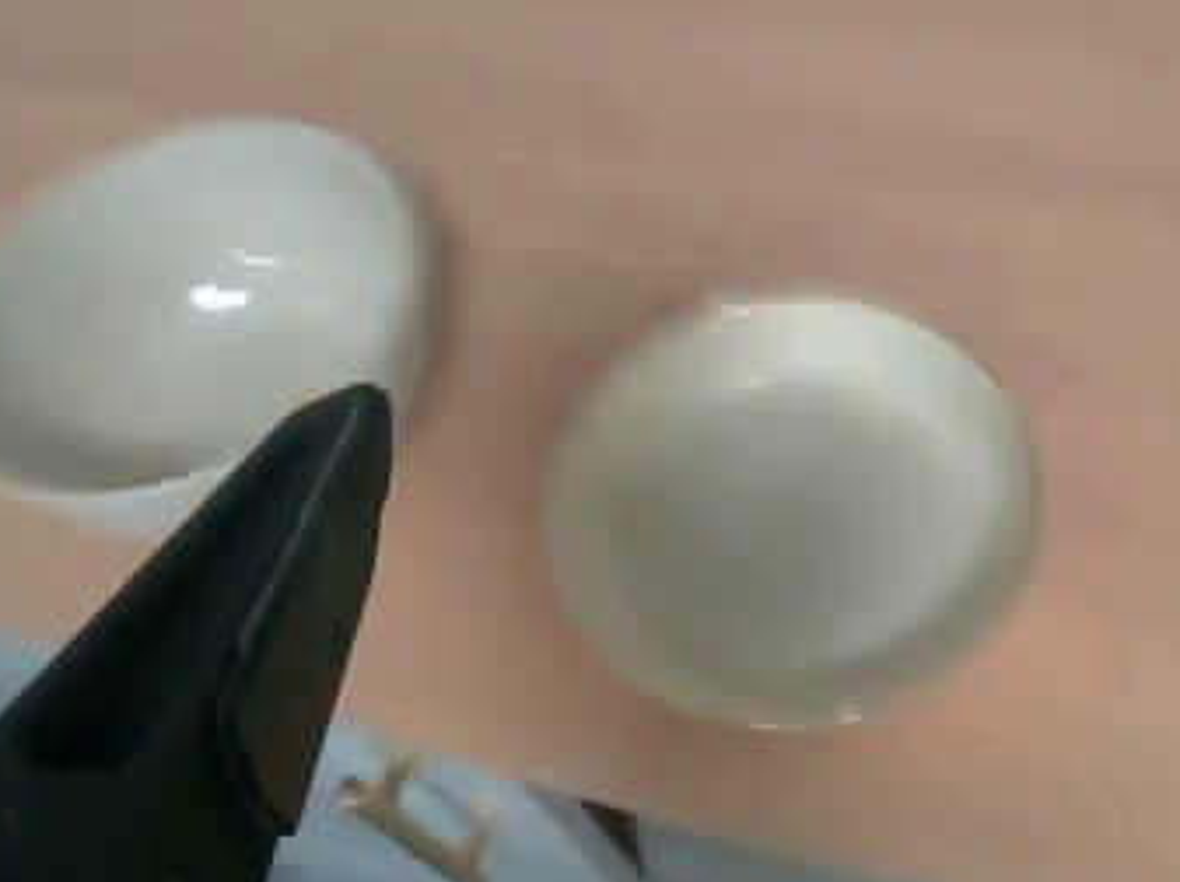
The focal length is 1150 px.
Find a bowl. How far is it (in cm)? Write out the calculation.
Location: (793, 477)
Endpoints: (544, 512), (1038, 512)
Apparent size = 1038 − 544 = 494 px
Actual size ≈ 14.7 cm
Distance from the camera = focal length × actual size ÷ apparent size = 1150 × 14.7 ÷ 494 = 34.2 cm
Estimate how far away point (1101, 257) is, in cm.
38.7
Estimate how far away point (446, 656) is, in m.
0.327
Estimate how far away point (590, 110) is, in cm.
45.1
